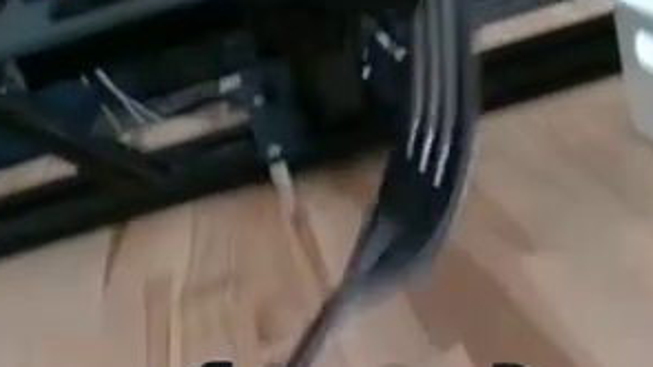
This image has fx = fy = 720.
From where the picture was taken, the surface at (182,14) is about 855 millimetres away.
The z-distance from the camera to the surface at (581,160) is 421 millimetres.
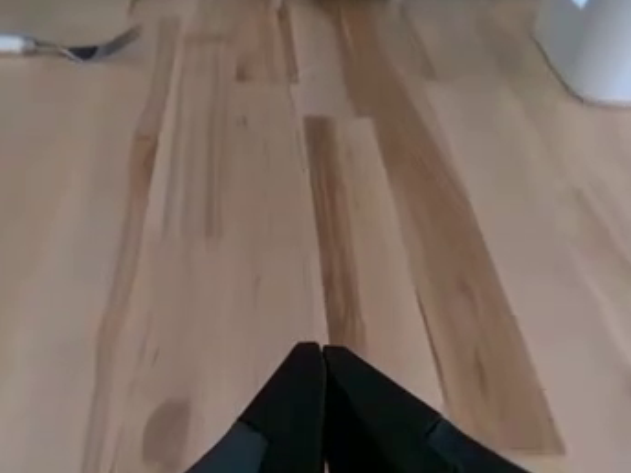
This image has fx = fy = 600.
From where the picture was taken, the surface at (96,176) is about 320 millimetres away.
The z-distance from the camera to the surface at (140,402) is 224 millimetres.
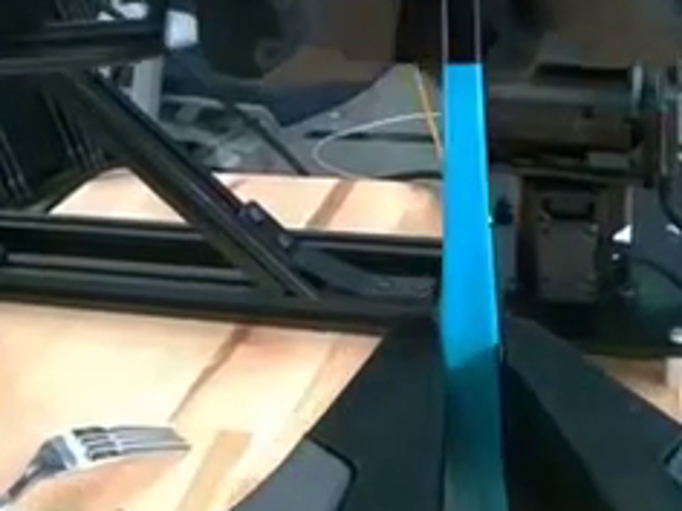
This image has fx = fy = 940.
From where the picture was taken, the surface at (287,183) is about 669 millimetres away.
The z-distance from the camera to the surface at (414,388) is 85 millimetres.
